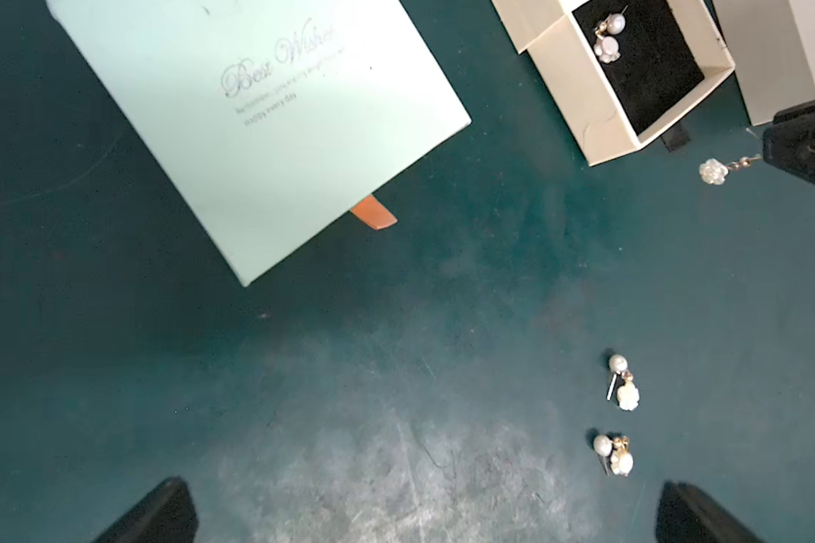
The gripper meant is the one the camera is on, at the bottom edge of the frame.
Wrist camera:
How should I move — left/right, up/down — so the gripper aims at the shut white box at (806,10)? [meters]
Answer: Approximately 0.188 m to the right and 0.077 m up.
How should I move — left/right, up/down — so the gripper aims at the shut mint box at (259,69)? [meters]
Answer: Approximately 0.049 m to the left and 0.067 m up.
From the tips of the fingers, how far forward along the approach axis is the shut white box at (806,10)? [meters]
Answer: 0.201 m.
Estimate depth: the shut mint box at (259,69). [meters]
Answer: Depth: 0.141 m.
